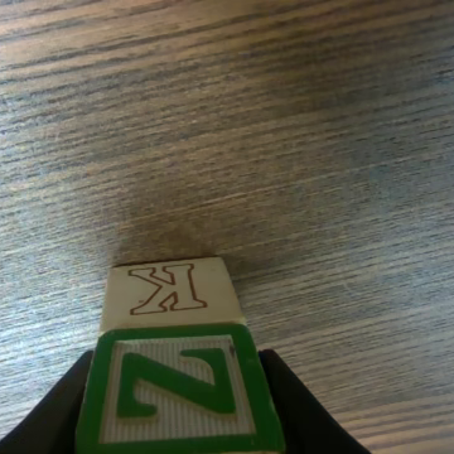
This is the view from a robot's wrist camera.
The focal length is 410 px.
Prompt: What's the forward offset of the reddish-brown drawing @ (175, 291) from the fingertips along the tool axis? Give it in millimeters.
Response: about 8 millimeters

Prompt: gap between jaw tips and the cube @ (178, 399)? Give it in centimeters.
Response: about 2.9 centimeters

